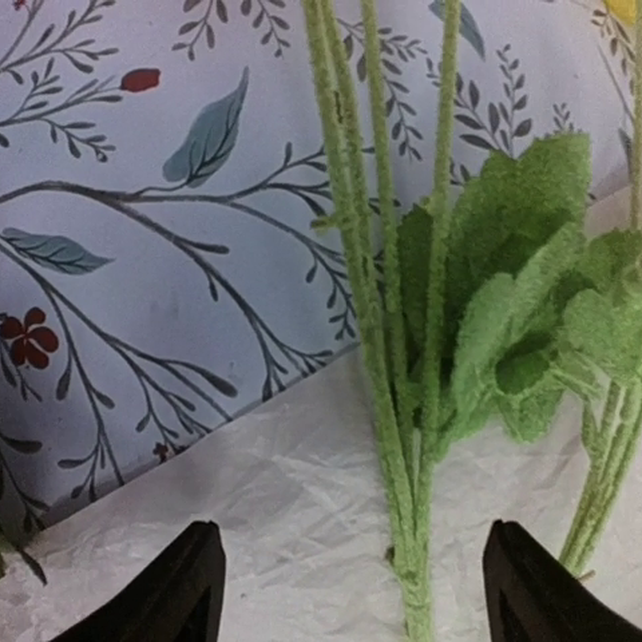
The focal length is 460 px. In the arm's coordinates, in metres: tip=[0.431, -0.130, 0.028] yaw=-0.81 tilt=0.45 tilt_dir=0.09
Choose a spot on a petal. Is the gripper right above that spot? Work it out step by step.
Petal: at (46, 340)
Where the gripper would land: (330, 500)
Gap right in the image: about -0.071 m
Gap up in the image: about 0.046 m
Image right, in the arm's axes = (cos(yaw), sin(yaw)) = (cos(-0.81), sin(-0.81)) = (0.689, -0.724)
Image up, in the arm's axes = (-sin(yaw), cos(yaw)) = (0.724, 0.689)
Move = gap right * image right + gap up * image up = -0.071 * (0.689, -0.724) + 0.046 * (0.724, 0.689) = (-0.016, 0.083) m
Target = tip + move = (0.431, -0.130) + (-0.016, 0.083) = (0.415, -0.047) m
Length of the move = sqrt((-0.016)^2 + 0.083^2) = 0.085 m
Lined up (within 0.02 m)? 0.085 >= 0.02, so no
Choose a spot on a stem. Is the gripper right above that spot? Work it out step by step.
Stem: at (641, 70)
Where the gripper would land: (330, 500)
Gap right in the image: about 0.117 m
Gap up in the image: about 0.139 m
Image right, in the arm's axes = (cos(yaw), sin(yaw)) = (cos(-0.81), sin(-0.81)) = (0.689, -0.724)
Image up, in the arm's axes = (-sin(yaw), cos(yaw)) = (0.724, 0.689)
Move = gap right * image right + gap up * image up = 0.117 * (0.689, -0.724) + 0.139 * (0.724, 0.689) = (0.181, 0.011) m
Target = tip + move = (0.431, -0.130) + (0.181, 0.011) = (0.612, -0.119) m
Length of the move = sqrt(0.181^2 + 0.011^2) = 0.181 m
Lined up (within 0.02 m)? 0.181 >= 0.02, so no
